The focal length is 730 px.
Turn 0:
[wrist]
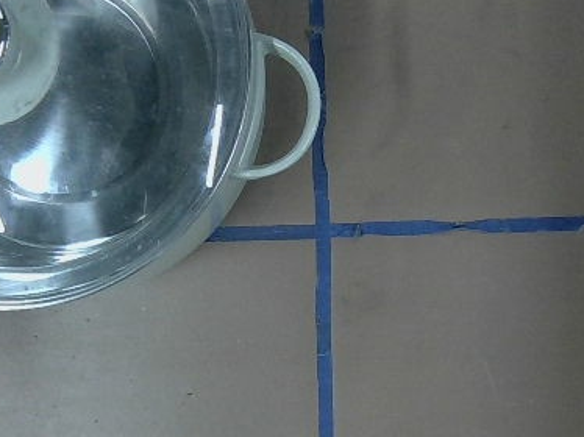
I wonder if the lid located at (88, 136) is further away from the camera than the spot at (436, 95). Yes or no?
no
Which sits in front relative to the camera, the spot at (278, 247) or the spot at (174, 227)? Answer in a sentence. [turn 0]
Comparing the spot at (278, 247) and the spot at (174, 227), the smaller distance from the camera belongs to the spot at (174, 227).
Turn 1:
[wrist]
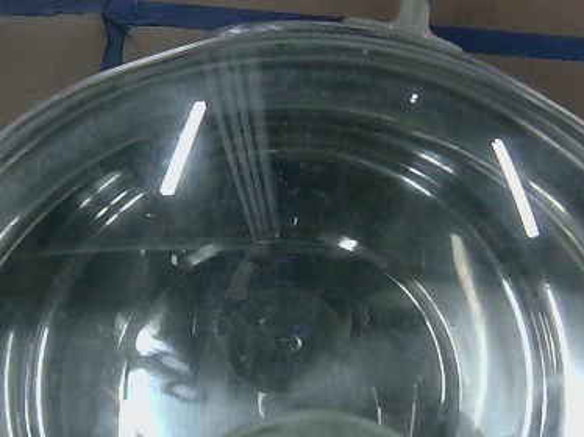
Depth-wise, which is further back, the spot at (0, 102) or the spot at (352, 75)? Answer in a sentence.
Between the spot at (0, 102) and the spot at (352, 75), the greater distance from the camera belongs to the spot at (0, 102).
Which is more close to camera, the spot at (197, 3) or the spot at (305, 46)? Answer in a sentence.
Depth-wise, of the spot at (197, 3) and the spot at (305, 46), the nearer is the spot at (305, 46).
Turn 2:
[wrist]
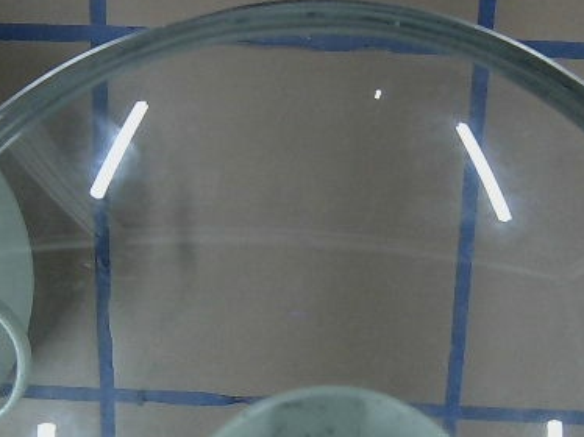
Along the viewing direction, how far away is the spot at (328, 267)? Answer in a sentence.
The distance between the lens and the spot at (328, 267) is 469 mm.
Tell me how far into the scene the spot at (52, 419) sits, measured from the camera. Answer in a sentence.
The spot at (52, 419) appears at a camera distance of 499 mm.
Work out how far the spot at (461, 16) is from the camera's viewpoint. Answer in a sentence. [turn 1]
The spot at (461, 16) lies at roughly 308 mm from the camera.
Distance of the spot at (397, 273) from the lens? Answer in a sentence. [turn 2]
As far as I can tell, the spot at (397, 273) is 470 mm from the camera.
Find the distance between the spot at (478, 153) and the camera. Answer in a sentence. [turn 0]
Relative to the camera, the spot at (478, 153) sits at a depth of 486 mm.
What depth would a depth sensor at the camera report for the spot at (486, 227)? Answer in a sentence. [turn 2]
Along the camera's viewing axis, the spot at (486, 227) is 448 mm out.
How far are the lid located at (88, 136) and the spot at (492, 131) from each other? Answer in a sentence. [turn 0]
The actual distance between the lid located at (88, 136) and the spot at (492, 131) is close to 258 mm.
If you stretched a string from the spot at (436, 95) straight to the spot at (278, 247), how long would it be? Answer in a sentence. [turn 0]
The spot at (436, 95) and the spot at (278, 247) sit about 143 mm from each other.
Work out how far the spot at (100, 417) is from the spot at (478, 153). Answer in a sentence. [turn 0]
The distance separating the spot at (100, 417) and the spot at (478, 153) is roughly 310 mm.
